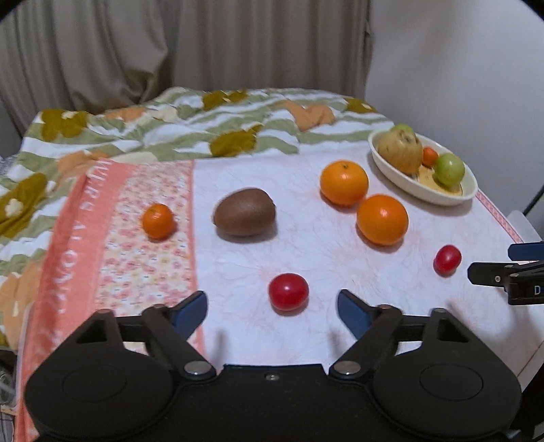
(1) Suppose the left side of the image were blacked out. Would the small mandarin at pixel [157, 221] be hidden?
Solution: yes
(2) Should someone behind the camera, looking the same way, grab the small mandarin at pixel [157, 221] with their left or right hand if they want to reach across their body?
Solution: right
(3) If you crop this photo a little at a time from the top edge, which of the red tomato at pixel [288, 291] or the brown kiwi gets cut off first?
Solution: the brown kiwi
(4) If the image is revealed gradually from the bottom up, which of the small mandarin at pixel [157, 221] or the red tomato at pixel [288, 291] appears first?
Solution: the red tomato
